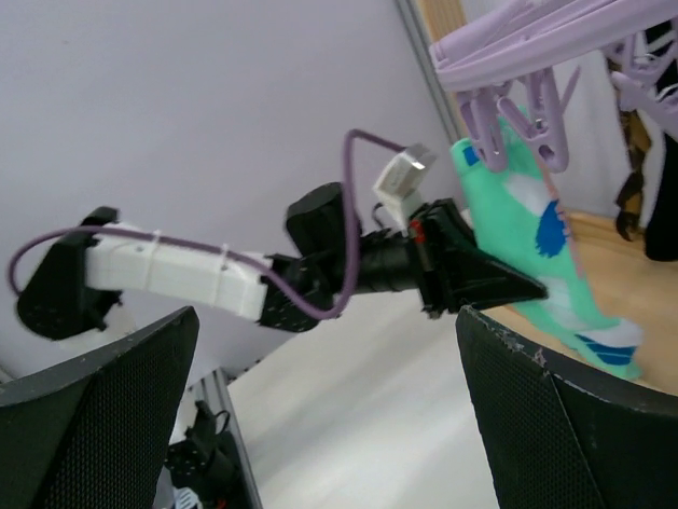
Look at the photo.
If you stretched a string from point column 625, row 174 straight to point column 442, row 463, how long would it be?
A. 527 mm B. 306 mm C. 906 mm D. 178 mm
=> A
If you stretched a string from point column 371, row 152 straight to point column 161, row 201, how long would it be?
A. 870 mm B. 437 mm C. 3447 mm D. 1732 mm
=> B
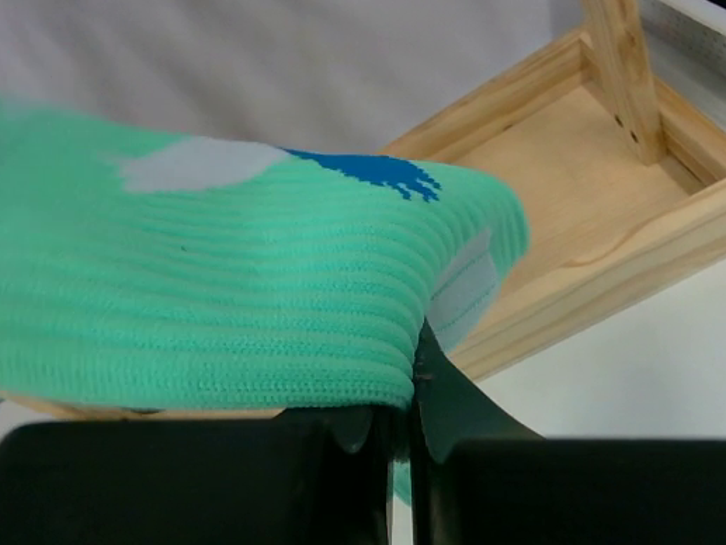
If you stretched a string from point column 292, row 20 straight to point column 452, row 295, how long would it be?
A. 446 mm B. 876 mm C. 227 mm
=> A
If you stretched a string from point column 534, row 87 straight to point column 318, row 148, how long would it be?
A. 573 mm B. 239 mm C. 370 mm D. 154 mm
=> B
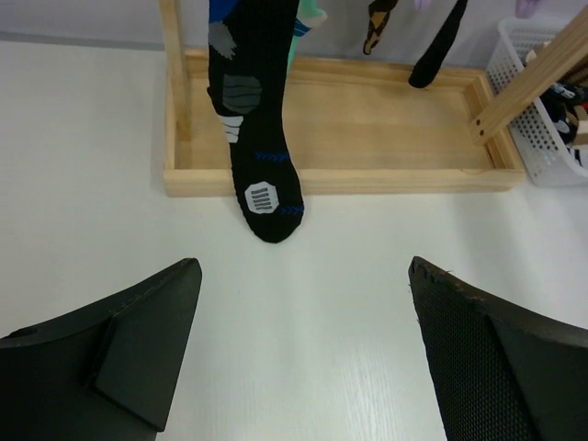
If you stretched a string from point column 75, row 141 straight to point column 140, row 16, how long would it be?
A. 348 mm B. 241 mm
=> B
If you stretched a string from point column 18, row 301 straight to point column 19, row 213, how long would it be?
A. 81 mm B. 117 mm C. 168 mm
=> B
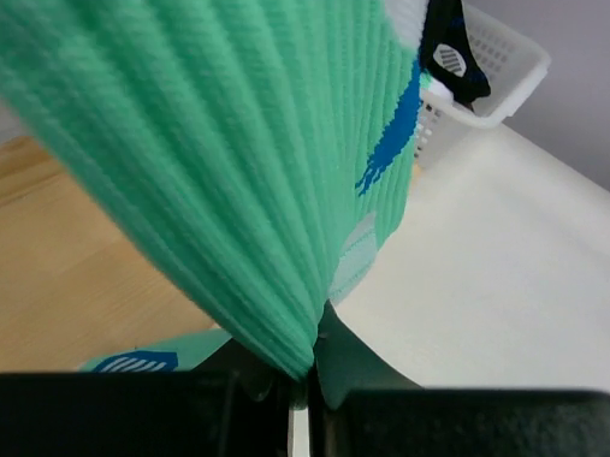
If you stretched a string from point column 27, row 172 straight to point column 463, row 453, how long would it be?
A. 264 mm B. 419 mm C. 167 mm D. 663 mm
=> B
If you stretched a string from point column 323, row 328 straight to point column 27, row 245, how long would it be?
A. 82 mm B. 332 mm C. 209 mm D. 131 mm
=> B
